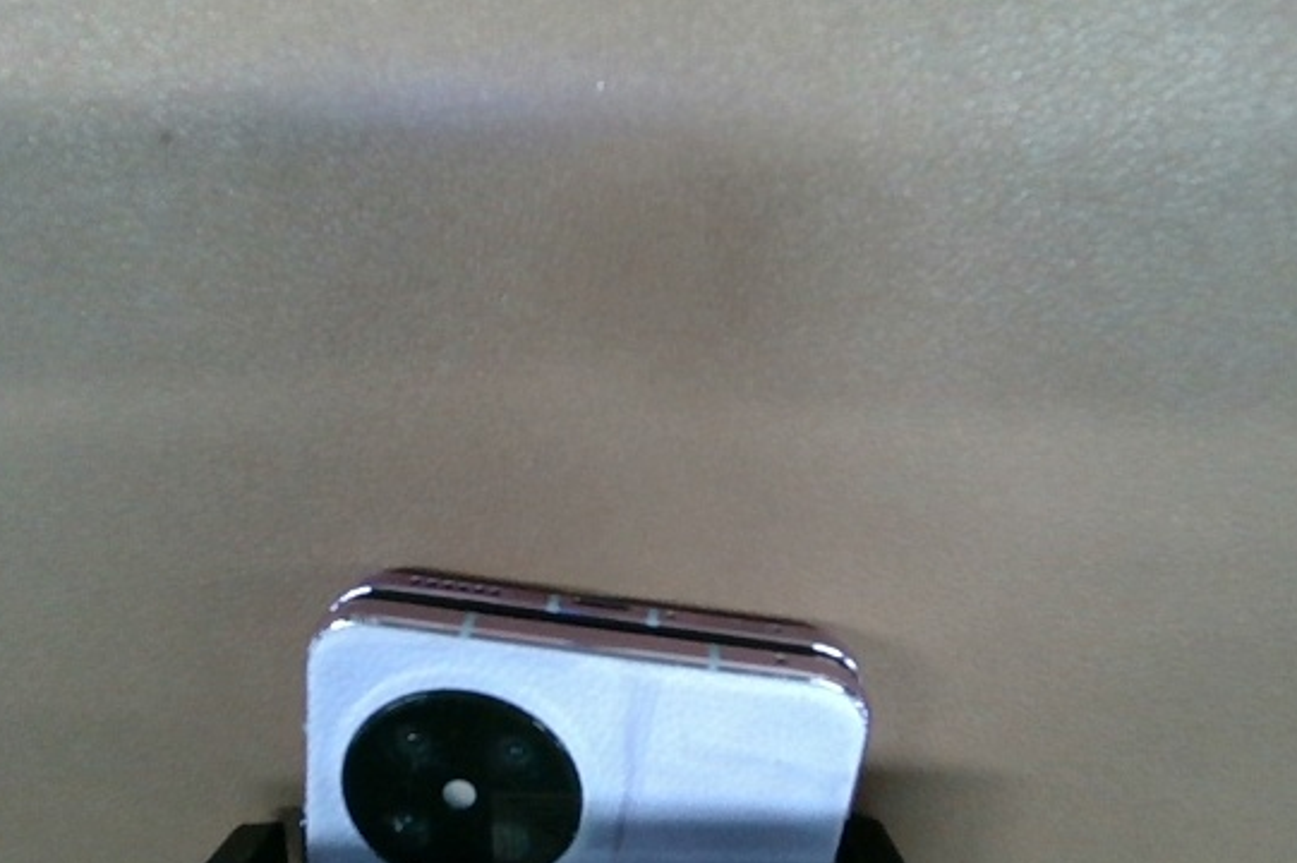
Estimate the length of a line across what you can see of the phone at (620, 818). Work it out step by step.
Actual size ≈ 7.6 cm
Endpoints: (305, 818), (845, 818)
Apparent size = 845 - 305 = 540 px
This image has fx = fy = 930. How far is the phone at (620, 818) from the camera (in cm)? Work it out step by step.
Depth = focal length * actual size / apparent size = 930 * 7.6 / 540 = 13.1 cm
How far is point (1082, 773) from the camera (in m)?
0.142
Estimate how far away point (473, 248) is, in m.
0.119
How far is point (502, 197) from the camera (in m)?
0.117
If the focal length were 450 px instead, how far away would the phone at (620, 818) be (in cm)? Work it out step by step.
Depth = focal length * actual size / apparent size = 450 * 7.6 / 540 = 6.3 cm
